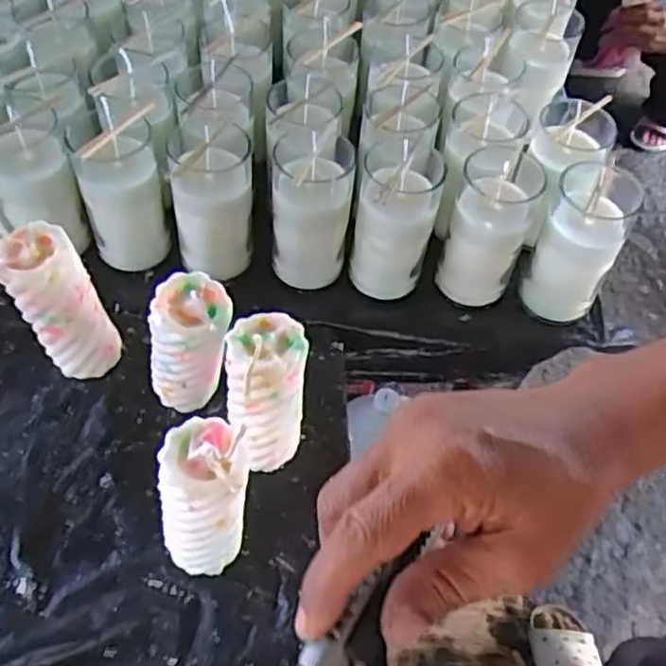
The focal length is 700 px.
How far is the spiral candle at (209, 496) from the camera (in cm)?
45.8
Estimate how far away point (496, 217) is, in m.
0.591
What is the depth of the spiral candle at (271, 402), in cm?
51.2
